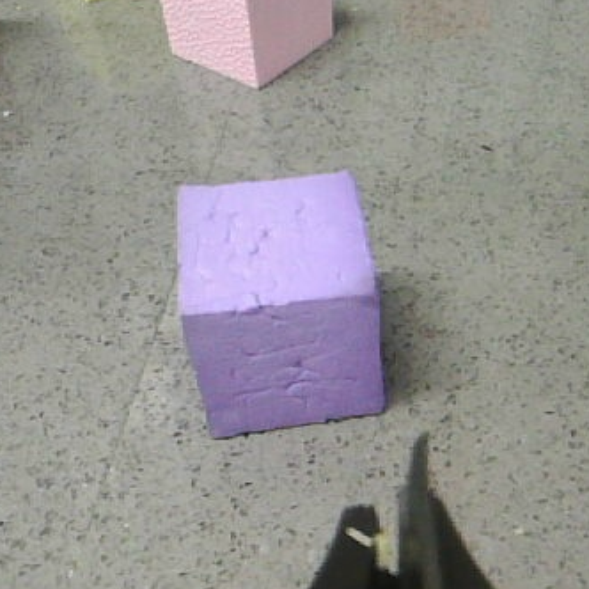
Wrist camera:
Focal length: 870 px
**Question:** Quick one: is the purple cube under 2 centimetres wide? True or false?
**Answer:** False

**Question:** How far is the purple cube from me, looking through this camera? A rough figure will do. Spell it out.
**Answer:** Twenty-five centimetres

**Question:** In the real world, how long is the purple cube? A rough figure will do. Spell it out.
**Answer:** Eight centimetres

